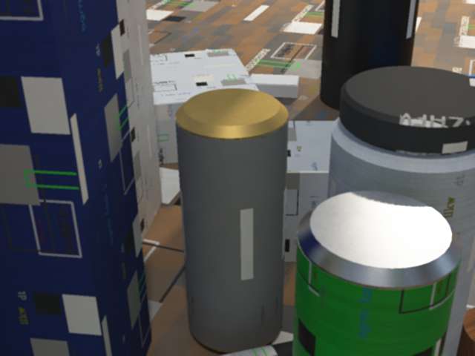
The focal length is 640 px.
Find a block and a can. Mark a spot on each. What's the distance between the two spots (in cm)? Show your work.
Block: pixel (277, 84), depth ~ 65.0 cm
Can: pixel (233, 215), depth ~ 29.5 cm
Gap across the image ~ 12.0 cm
Depth gap = 65.0 - 29.5 = 35.5 cm
Total distance = sqrt(gap across the image**2 + depth gap**2) = sqrt(12.0**2 + 35.5**2) = 37.5 cm
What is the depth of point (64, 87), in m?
0.213
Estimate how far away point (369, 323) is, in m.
0.194
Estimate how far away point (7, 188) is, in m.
0.234
